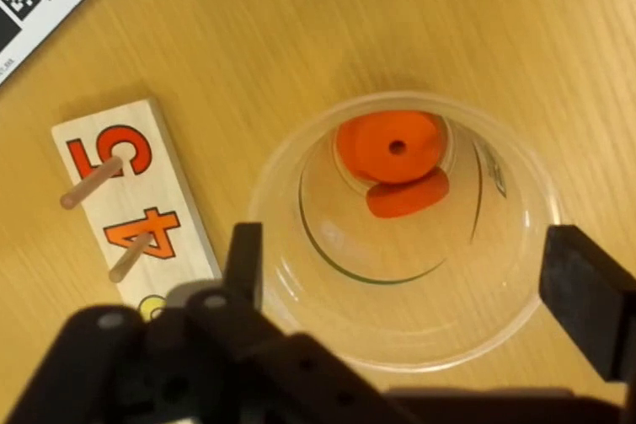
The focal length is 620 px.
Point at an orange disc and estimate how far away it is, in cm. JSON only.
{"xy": [394, 200], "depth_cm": 28.4}
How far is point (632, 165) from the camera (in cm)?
28.0
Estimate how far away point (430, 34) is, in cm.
27.4
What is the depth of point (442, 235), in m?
0.296
